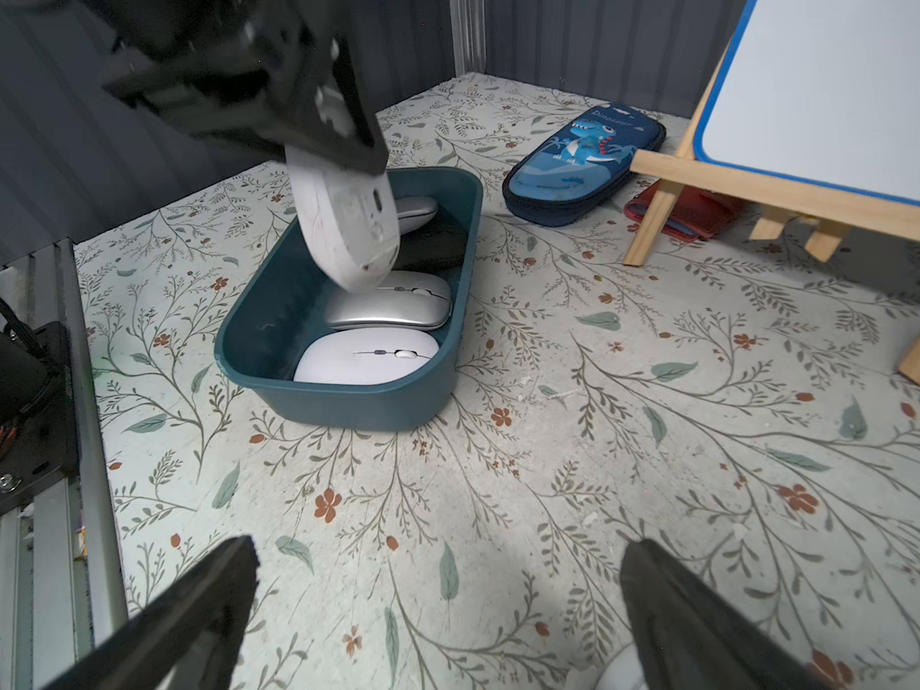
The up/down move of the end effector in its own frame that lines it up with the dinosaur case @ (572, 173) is 53 millimetres up.
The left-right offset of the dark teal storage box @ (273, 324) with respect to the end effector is 134 millimetres left.
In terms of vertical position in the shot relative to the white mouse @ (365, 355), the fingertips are further down.
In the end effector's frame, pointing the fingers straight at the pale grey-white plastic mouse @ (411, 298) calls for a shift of 27 millimetres left and 23 millimetres down.
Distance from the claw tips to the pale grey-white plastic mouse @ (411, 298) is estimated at 229 millimetres.
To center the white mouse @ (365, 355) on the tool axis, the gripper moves 57 millimetres left and 44 millimetres down.
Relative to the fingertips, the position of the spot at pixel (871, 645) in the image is lower.
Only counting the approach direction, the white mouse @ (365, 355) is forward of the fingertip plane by 177 millimetres.
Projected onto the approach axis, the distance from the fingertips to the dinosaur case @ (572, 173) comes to 352 millimetres.
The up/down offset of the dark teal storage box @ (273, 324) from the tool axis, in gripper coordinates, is 38 millimetres down.
